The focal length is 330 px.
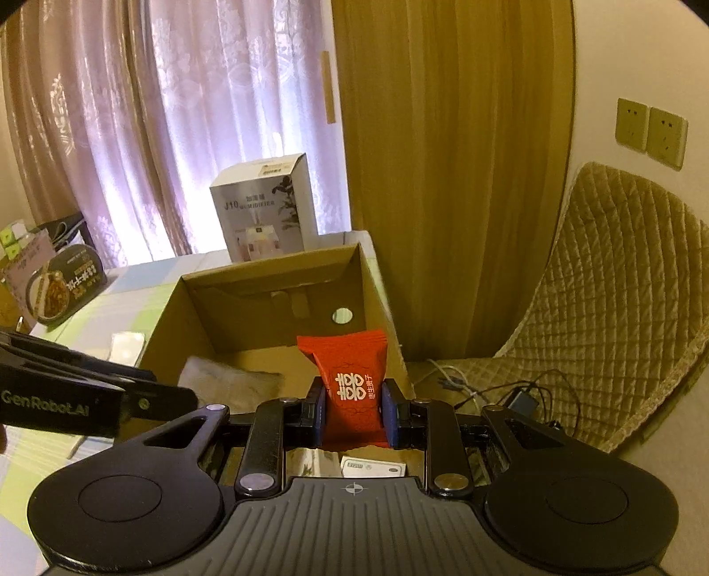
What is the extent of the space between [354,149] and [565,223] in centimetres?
45.0

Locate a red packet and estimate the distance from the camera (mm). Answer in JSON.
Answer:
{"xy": [350, 376], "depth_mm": 138}

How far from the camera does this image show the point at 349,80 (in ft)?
1.588

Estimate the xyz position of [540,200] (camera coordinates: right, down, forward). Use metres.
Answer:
(0.435, -0.249, 0.651)

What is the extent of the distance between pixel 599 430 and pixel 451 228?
51.7cm

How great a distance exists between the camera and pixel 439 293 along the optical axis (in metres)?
0.789

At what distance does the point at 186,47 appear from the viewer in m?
0.957

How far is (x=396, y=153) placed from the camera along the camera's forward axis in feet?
1.887

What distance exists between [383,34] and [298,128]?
0.899m

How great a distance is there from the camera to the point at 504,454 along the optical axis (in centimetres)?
6.6

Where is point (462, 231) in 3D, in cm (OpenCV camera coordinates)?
(24.4, -16.7, 69.1)

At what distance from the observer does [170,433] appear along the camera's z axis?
74 mm

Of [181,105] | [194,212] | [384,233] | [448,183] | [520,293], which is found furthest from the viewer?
[194,212]

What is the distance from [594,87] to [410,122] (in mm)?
414

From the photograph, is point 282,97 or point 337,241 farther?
point 282,97

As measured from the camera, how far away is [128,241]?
1422 mm

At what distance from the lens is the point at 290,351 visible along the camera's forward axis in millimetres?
423

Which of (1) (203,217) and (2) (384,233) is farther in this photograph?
(1) (203,217)

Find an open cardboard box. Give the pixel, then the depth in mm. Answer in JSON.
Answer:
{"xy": [283, 283], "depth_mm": 370}
